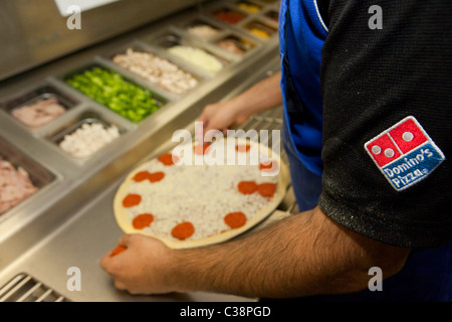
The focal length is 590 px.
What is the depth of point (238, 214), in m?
1.066
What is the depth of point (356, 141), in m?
0.654
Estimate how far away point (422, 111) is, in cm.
61.5
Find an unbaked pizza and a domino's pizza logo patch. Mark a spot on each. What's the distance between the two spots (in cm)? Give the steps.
Unbaked pizza: pixel (202, 193), depth ~ 111.6 cm
Domino's pizza logo patch: pixel (405, 153), depth ~ 63.6 cm
Gap in the image plane ~ 24.9 cm
Depth gap = 111.6 - 63.6 = 48.0 cm
Total distance = sqrt(gap in the image plane**2 + depth gap**2) = sqrt(24.9**2 + 48.0**2) = 54.1 cm
